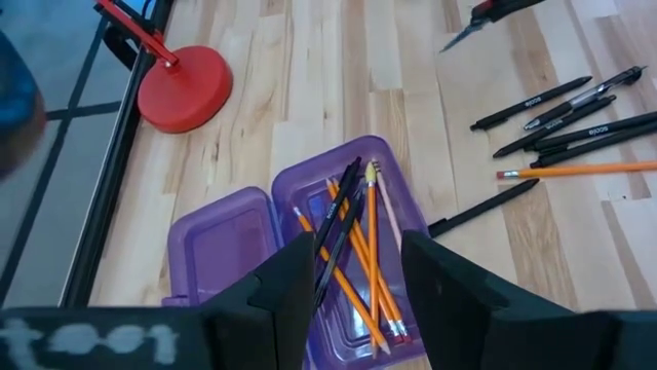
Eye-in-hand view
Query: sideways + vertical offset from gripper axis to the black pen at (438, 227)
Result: right by 10.1 cm; down by 10.1 cm
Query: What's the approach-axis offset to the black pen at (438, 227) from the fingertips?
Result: 21.5 cm
